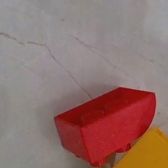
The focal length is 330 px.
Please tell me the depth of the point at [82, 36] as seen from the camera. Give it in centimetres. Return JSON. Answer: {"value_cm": 18.7}
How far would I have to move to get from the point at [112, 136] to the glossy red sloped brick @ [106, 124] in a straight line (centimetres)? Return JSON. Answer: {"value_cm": 0.8}
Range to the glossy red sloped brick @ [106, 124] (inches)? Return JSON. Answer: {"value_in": 6.4}
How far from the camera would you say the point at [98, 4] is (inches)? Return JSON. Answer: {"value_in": 7.5}
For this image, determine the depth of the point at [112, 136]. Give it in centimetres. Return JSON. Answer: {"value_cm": 16.5}
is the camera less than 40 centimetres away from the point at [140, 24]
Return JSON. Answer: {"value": true}
